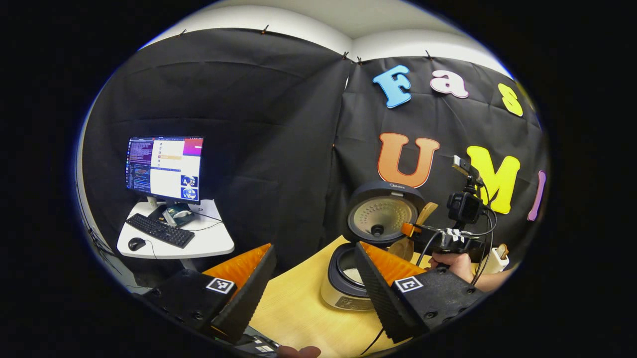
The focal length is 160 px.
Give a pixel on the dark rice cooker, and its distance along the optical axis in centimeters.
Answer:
(343, 291), 25.2 centimeters

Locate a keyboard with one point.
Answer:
(159, 231)

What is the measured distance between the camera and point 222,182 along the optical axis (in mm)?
726

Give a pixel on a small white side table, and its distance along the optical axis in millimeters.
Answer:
[199,243], 395 millimeters

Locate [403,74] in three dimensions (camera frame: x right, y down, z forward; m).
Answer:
(0.525, -0.734, 0.640)

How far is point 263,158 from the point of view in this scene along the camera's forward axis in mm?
793

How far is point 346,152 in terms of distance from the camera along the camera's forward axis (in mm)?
897

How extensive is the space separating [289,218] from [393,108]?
0.955 meters

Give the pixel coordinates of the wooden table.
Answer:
[298,313]

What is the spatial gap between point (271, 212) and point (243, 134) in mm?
509

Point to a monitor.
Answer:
[164,169]

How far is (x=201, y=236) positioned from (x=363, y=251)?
1.947ft

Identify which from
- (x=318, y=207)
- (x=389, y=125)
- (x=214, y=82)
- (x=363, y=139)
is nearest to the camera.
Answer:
(x=214, y=82)

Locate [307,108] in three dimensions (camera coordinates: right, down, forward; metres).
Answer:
(-0.058, -0.477, 0.824)

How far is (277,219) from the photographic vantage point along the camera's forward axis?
883 millimetres

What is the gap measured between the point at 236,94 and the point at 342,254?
87.4 centimetres

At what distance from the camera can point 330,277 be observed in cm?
29.3

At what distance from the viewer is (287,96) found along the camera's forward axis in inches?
29.21

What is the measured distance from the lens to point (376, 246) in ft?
1.392

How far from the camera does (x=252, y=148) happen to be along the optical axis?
2.455 ft

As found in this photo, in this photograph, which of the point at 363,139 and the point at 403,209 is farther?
the point at 363,139

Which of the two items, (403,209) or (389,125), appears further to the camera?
(389,125)
